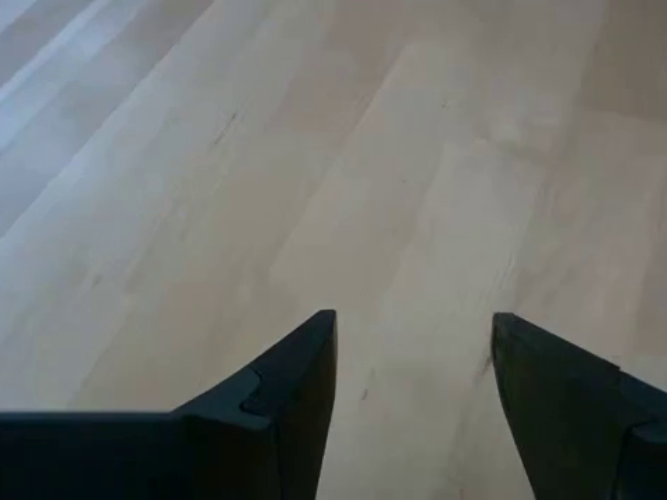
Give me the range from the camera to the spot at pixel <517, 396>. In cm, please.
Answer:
8.7 cm
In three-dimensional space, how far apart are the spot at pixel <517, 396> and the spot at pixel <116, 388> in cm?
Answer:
15.8 cm
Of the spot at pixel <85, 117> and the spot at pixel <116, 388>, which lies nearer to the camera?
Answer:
The spot at pixel <116, 388>
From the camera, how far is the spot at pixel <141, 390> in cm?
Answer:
18.0 cm
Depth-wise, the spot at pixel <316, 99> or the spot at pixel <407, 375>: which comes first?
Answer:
The spot at pixel <407, 375>
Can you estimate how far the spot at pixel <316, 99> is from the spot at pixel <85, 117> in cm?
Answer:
13.7 cm
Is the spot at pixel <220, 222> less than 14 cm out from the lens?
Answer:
No
